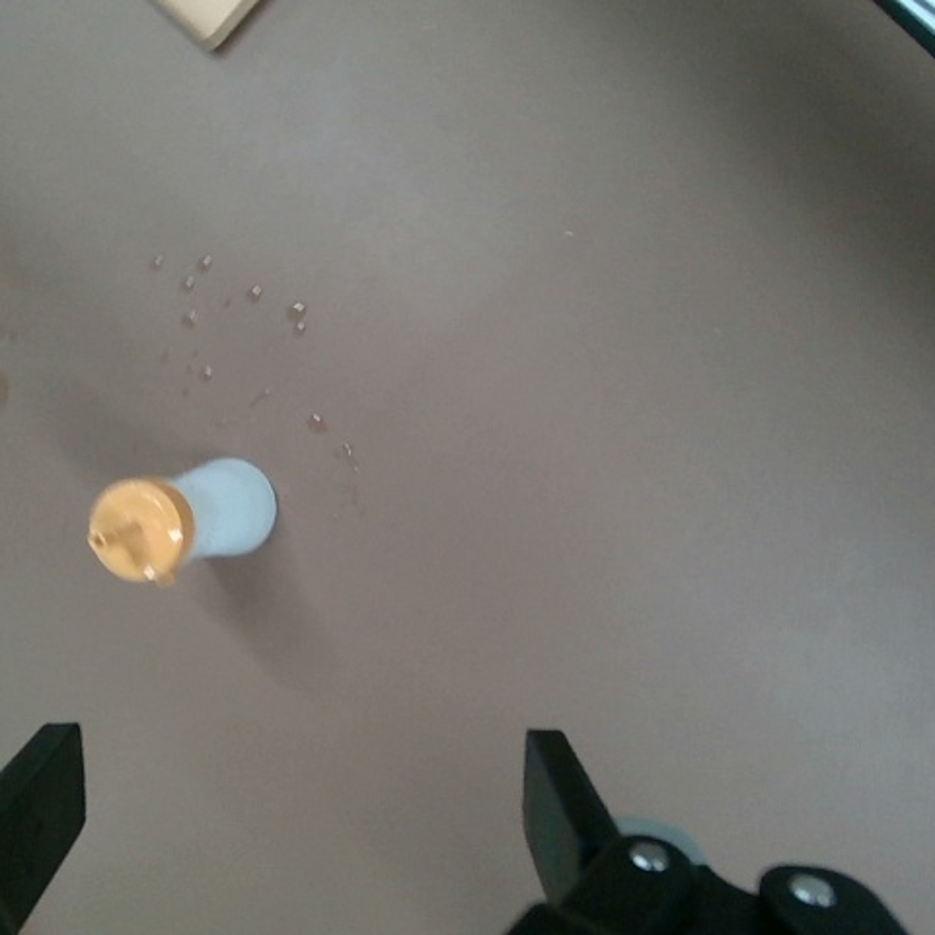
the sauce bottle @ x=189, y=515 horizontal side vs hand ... left
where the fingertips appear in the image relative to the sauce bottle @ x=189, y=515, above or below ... below
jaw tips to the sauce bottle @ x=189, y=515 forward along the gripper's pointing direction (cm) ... 25.2
